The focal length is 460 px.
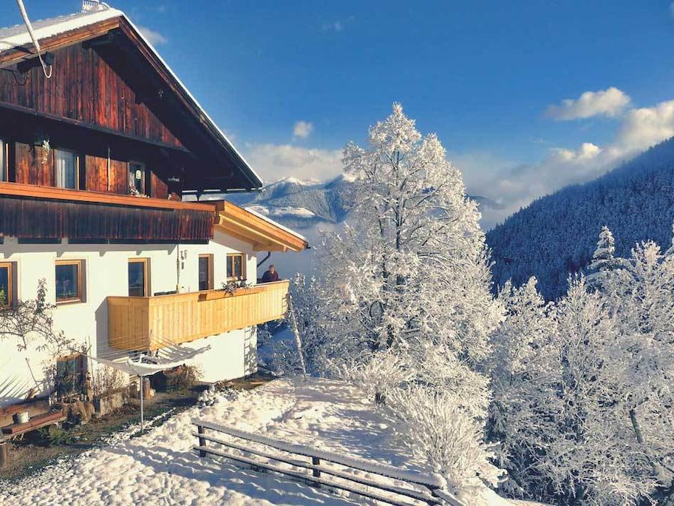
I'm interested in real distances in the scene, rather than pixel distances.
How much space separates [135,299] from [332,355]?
2224 cm

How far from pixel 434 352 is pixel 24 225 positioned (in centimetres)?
1400

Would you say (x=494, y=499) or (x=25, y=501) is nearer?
(x=25, y=501)

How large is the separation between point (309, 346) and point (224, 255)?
23548mm

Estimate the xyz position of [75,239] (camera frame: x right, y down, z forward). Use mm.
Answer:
(-6911, -361, 11858)

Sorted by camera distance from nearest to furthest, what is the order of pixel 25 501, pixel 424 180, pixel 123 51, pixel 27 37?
pixel 25 501 → pixel 27 37 → pixel 123 51 → pixel 424 180

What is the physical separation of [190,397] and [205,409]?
135 centimetres

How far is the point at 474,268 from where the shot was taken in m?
18.5

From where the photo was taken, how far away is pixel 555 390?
23514mm

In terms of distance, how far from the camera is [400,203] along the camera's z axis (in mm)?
18845

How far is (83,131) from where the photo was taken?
40.3 feet

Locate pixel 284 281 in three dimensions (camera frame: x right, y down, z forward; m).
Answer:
(-2.20, 1.18, 18.92)

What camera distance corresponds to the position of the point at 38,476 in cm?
903

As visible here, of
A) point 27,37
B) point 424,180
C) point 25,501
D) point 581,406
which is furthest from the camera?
point 581,406

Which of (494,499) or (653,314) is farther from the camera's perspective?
(653,314)

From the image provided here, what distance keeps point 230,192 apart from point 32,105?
8652 mm

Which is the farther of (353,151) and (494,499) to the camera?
(353,151)

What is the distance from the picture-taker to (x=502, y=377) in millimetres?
23648

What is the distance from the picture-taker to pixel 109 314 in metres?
12.8

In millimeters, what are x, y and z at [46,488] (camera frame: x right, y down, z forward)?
(-5582, 4516, 8611)

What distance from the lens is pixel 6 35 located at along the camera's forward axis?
10.9 meters

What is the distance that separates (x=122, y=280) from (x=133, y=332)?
1785mm

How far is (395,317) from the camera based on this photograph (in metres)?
18.2
